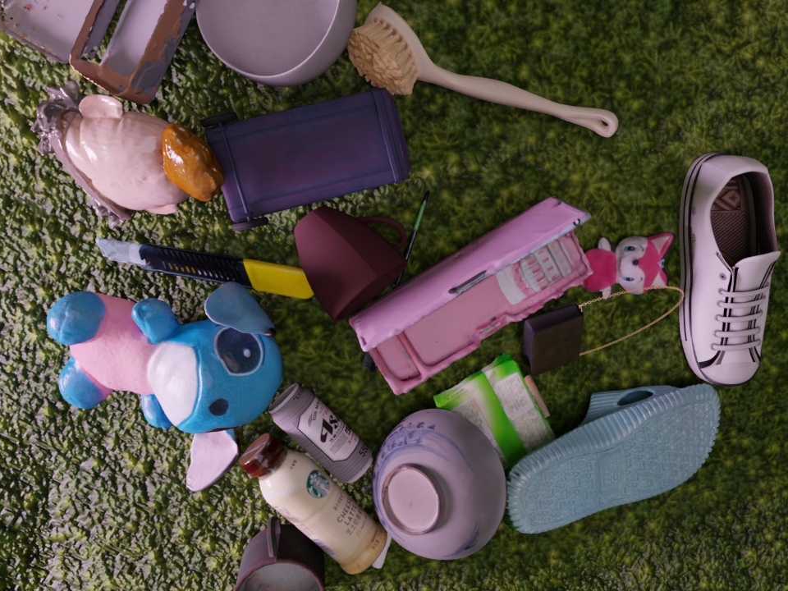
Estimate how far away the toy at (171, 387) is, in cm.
67.4
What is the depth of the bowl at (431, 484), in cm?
71.6
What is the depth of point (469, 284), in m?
0.641
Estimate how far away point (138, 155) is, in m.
0.578
